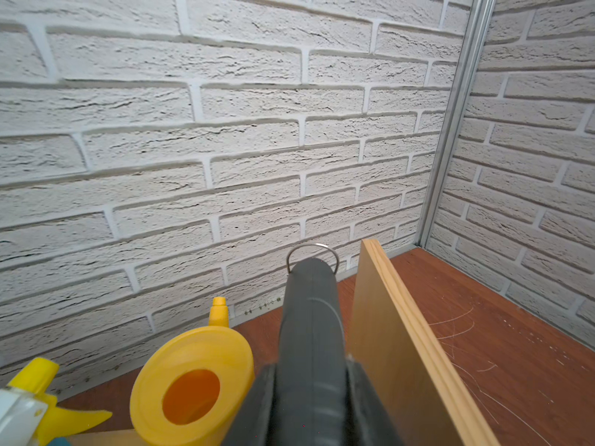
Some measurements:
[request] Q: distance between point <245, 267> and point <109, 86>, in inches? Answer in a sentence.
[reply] Taking depth into account, point <245, 267> and point <109, 86> are 12.5 inches apart.
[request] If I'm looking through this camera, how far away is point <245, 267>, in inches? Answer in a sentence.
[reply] The depth of point <245, 267> is 19.5 inches.
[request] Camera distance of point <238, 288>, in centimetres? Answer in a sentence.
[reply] The z-distance from the camera to point <238, 288> is 50.7 centimetres.
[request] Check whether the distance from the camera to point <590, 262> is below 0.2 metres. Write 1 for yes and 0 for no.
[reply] 0
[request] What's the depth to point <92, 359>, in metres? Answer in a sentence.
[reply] Point <92, 359> has a depth from the camera of 0.423 metres.
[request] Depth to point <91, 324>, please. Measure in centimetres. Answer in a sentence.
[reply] Point <91, 324> sits 40.1 centimetres from the camera.
